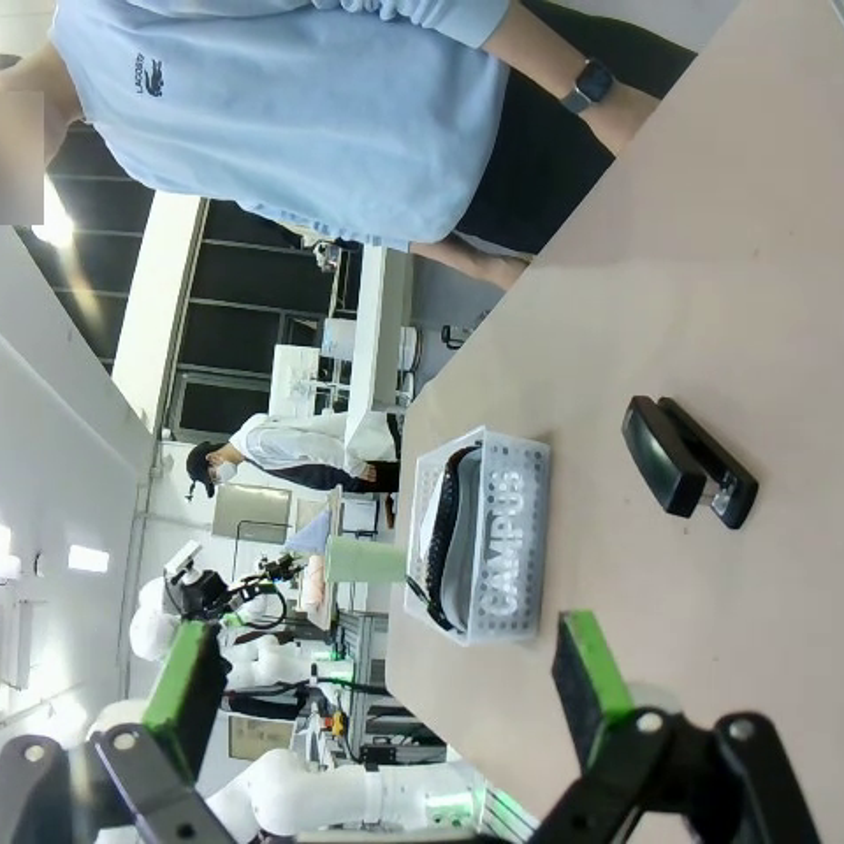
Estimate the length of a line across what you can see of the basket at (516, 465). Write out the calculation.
Real size ≈ 20.5 cm
Edges: (469, 645), (485, 429)
Size in pixels = √((485 - 469)² + (645 - 429)²) = 217 px
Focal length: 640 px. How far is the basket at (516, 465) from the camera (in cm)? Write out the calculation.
Depth = focal length · real size / size in pixels = 640 · 20.5 / 217 = 60.5 cm
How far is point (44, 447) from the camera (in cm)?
351.8
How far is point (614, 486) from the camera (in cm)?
48.3
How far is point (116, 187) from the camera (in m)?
5.82
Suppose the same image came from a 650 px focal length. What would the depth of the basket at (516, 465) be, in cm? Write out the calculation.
Depth = focal length · real size / size in pixels = 650 · 20.5 / 217 = 61.4 cm
